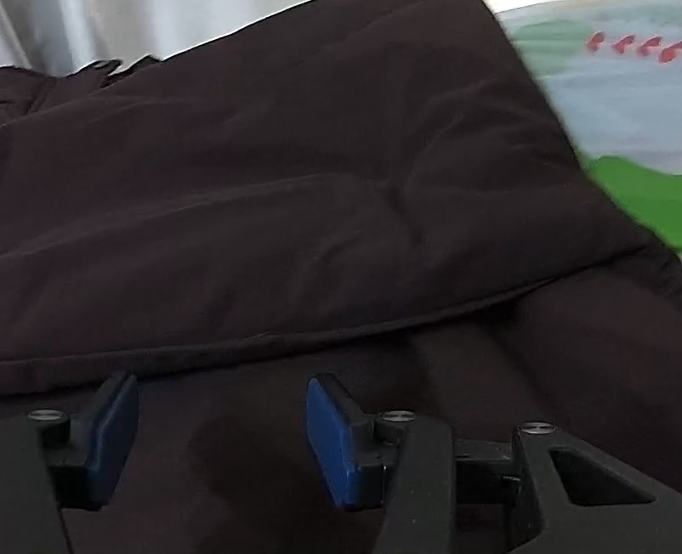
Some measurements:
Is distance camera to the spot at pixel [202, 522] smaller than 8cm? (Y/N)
N
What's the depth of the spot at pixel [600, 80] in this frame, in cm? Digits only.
34.5
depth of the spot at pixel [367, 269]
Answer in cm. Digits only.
21.0
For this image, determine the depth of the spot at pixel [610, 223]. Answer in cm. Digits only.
20.5
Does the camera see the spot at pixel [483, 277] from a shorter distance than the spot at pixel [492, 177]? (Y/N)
Y
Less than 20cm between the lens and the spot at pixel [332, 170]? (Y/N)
N
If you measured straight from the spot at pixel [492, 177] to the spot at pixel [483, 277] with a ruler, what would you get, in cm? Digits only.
4.9
